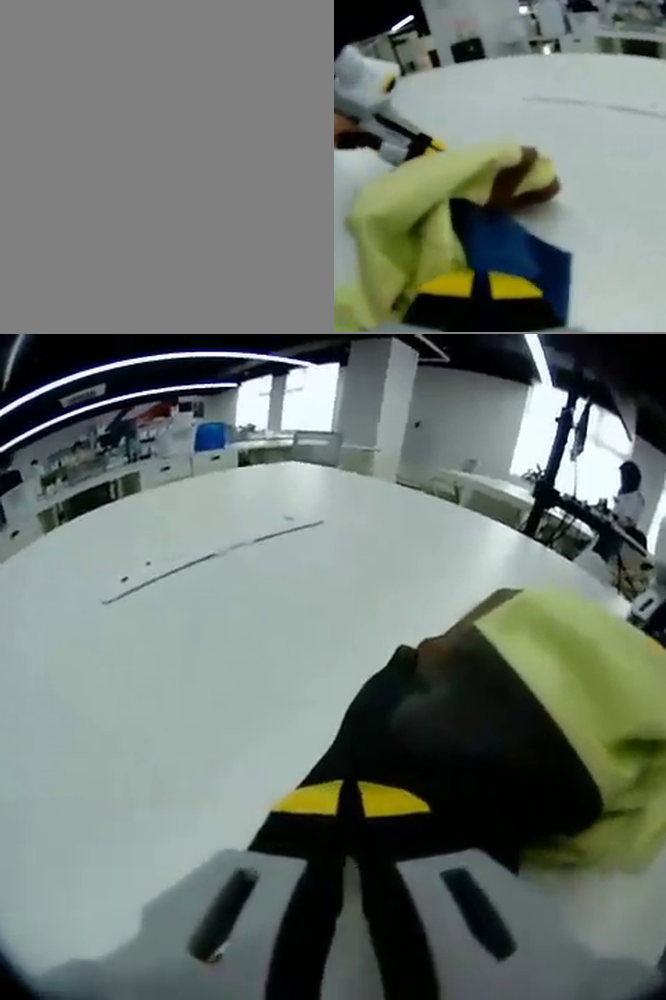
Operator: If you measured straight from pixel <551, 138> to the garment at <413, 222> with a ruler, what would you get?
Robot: Roughly 231 mm
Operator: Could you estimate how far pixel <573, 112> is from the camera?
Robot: Roughly 367 mm
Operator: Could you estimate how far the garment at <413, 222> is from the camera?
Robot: Roughly 131 mm
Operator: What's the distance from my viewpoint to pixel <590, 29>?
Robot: Roughly 1893 mm
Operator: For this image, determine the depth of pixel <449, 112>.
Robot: Roughly 502 mm
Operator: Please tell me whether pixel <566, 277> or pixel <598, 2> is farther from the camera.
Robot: Pixel <598, 2>
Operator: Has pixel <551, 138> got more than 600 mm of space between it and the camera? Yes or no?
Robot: No
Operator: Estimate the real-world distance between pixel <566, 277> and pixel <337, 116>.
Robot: Roughly 301 mm
